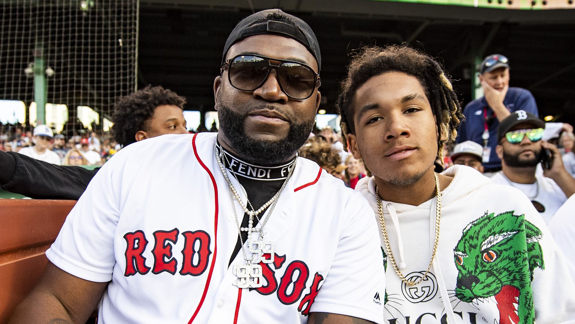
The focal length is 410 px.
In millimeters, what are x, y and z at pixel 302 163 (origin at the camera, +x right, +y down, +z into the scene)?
(64, 6, 1819)

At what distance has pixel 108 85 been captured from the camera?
1150cm

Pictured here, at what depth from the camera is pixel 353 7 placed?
11.3 m

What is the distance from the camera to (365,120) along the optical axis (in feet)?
5.90

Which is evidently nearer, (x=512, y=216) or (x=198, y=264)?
(x=198, y=264)

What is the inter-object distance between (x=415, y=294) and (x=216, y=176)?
92 centimetres

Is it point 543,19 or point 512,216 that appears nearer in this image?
point 512,216

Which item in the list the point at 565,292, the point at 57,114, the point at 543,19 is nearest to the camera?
the point at 565,292

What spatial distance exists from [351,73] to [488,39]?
1303 centimetres

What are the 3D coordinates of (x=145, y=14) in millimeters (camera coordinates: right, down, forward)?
(-4299, -4451, 12396)

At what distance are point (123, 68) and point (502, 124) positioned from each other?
14.2 m

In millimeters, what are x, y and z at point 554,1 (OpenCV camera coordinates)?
(7298, -4375, 11275)

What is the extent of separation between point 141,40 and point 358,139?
1426 cm

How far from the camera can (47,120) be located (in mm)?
13185

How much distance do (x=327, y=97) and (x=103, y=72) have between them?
37.5 ft

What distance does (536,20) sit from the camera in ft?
39.6

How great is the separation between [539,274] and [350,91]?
111 cm

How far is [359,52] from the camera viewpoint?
7.18ft

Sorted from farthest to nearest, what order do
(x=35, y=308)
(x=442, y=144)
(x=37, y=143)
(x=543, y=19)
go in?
(x=543, y=19)
(x=37, y=143)
(x=442, y=144)
(x=35, y=308)

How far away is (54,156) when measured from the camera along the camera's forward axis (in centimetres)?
799

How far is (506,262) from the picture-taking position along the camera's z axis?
1649 mm

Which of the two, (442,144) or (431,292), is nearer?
(431,292)

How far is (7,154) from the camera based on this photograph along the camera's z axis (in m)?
1.71
